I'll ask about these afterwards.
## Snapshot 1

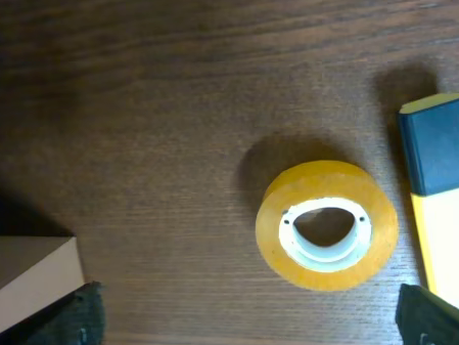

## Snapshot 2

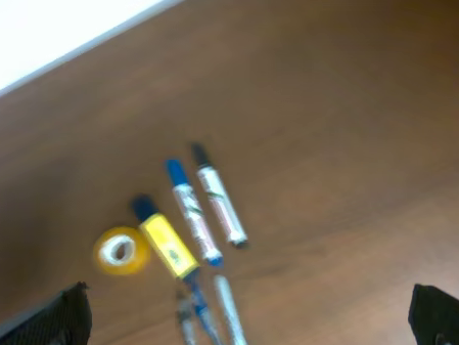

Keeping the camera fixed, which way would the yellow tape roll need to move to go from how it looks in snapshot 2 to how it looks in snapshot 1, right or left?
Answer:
Right.
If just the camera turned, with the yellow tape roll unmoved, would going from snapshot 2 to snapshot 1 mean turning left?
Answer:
Yes.
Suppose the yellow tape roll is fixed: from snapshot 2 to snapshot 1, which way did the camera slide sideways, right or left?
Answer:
Left.
